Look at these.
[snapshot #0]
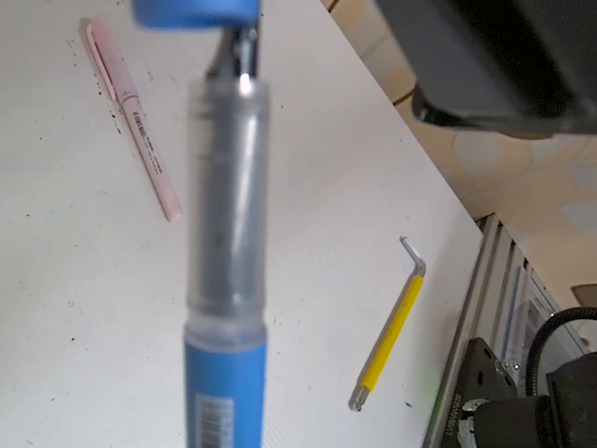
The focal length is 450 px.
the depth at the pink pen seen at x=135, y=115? 0.283 m
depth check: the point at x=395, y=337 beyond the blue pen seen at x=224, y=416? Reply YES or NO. YES
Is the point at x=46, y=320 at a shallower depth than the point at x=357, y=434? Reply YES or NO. YES
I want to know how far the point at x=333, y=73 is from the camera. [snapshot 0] 0.492 m
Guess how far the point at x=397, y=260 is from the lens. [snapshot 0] 0.436 m
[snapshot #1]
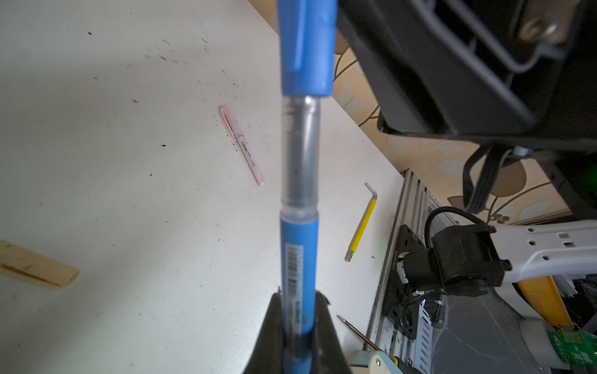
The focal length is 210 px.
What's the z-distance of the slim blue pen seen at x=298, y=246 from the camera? 0.057 m
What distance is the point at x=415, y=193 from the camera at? 0.566 m
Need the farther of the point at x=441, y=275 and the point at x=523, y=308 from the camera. the point at x=523, y=308
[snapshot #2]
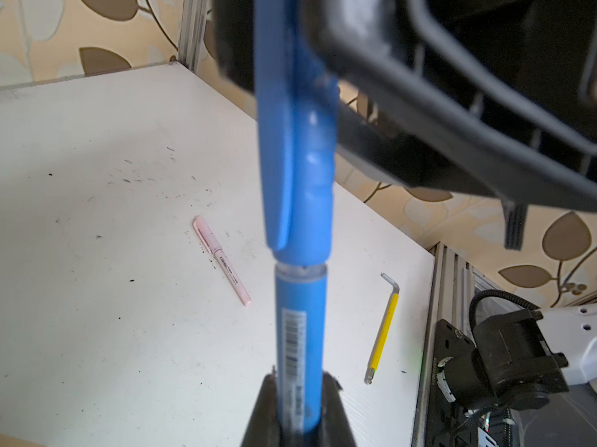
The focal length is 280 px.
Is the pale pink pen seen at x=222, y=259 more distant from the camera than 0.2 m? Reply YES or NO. YES
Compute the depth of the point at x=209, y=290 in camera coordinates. 0.343 m
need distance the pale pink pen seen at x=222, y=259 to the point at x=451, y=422 0.353 m
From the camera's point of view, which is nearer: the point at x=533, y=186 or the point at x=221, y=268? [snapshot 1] the point at x=221, y=268
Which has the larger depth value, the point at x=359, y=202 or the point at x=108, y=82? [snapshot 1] the point at x=359, y=202
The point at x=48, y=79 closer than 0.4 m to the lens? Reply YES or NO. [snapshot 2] NO
